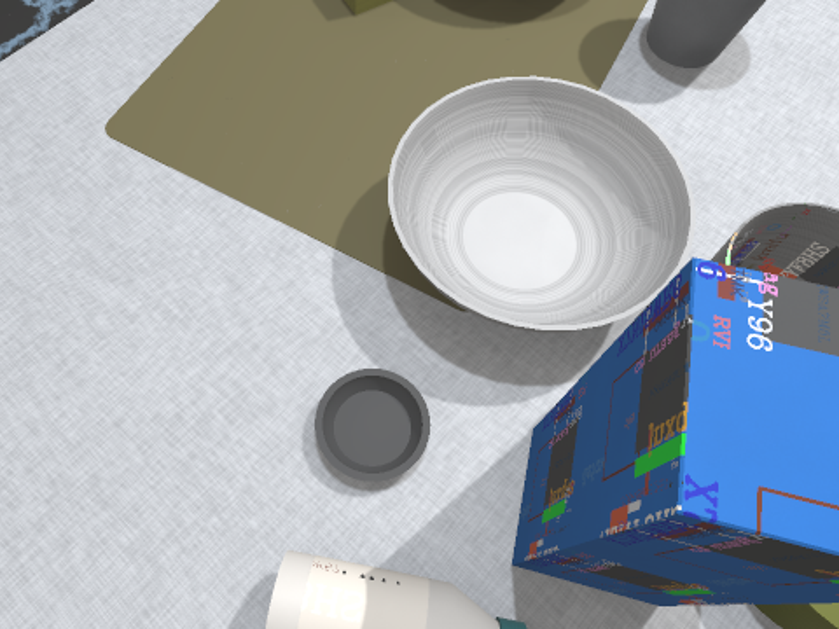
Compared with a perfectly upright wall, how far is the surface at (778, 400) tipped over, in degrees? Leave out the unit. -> 90
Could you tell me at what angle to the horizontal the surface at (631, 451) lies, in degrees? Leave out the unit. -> 90
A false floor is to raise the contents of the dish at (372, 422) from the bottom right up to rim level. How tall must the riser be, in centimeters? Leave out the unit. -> 1
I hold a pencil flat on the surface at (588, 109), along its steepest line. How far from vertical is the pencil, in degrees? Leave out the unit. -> 21
